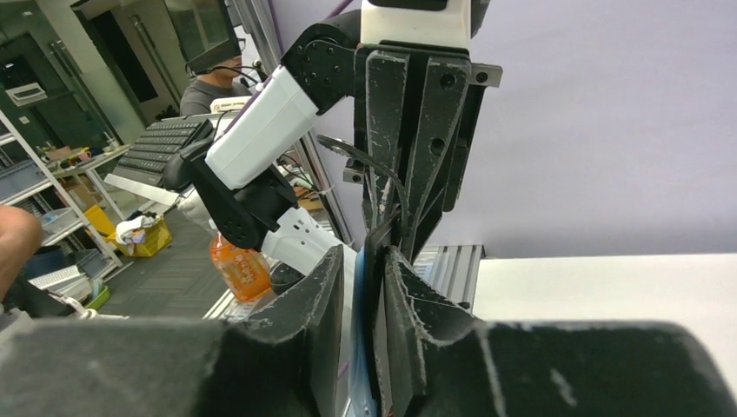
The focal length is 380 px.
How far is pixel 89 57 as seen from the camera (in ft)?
14.420

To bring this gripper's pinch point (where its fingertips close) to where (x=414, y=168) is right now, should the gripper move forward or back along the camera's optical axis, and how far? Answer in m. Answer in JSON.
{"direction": "forward", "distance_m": 0.048}

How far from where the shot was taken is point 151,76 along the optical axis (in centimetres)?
473.8

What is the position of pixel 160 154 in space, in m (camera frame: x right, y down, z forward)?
(-0.368, -0.099, 0.666)

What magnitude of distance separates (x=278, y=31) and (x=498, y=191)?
488mm

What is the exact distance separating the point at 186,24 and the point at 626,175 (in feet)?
2.548

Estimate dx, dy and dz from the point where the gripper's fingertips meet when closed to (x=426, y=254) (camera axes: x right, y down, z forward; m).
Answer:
(0.127, 0.078, 0.643)

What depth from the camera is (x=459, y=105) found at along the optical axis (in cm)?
18.9

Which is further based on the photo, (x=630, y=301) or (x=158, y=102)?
(x=158, y=102)

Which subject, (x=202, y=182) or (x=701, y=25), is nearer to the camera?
(x=202, y=182)

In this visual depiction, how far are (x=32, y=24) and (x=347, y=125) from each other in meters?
5.290

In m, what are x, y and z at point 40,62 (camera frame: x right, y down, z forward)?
(-3.690, -1.672, 4.216)

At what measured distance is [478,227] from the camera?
0.743 metres

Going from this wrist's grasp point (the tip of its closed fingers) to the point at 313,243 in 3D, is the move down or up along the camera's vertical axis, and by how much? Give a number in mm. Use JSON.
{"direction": "down", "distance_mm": 25}

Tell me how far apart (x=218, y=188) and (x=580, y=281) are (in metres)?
0.562

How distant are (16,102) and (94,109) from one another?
0.693 meters

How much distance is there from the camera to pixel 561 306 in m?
0.578

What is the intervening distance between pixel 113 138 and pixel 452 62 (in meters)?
5.486

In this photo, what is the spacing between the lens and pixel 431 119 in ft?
0.633

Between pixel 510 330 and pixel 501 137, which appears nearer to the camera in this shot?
pixel 510 330

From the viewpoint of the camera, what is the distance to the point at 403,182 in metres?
0.204

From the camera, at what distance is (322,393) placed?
5.9 centimetres

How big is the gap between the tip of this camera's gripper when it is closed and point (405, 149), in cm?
7.7

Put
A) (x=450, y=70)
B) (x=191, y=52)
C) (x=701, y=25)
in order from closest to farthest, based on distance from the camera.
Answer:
1. (x=450, y=70)
2. (x=701, y=25)
3. (x=191, y=52)

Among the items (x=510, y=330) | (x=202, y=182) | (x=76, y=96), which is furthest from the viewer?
(x=76, y=96)

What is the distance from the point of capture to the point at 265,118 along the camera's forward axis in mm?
363

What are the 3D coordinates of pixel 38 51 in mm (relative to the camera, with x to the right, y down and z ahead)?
(-3685, -1779, 4190)
